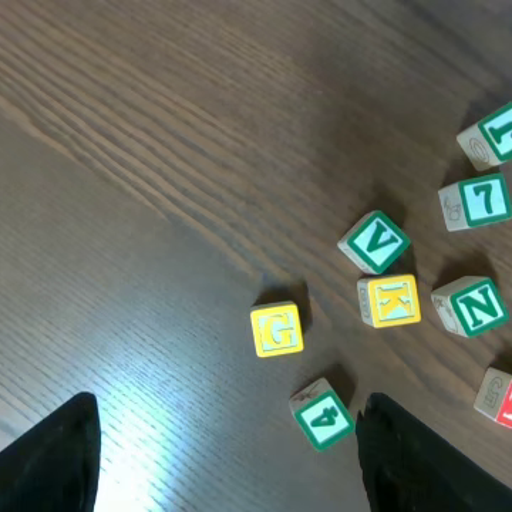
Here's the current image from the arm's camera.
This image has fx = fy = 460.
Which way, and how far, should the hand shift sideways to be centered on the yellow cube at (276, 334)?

right: 33 millimetres

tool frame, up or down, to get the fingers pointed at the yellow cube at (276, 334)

down

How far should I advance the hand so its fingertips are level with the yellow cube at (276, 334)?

171 millimetres

